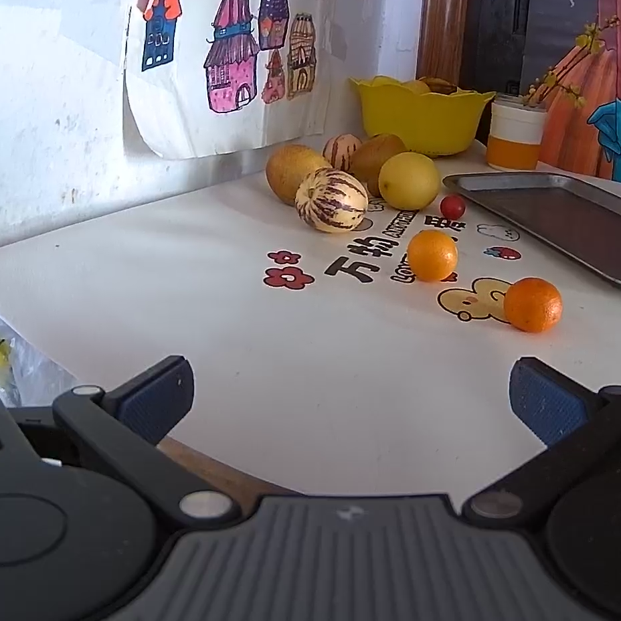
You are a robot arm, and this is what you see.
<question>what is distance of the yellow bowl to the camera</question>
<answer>0.639 m.</answer>
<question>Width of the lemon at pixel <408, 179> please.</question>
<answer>0.056 m.</answer>
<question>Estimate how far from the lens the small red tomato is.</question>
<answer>0.435 m.</answer>
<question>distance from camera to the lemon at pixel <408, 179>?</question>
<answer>0.429 m.</answer>
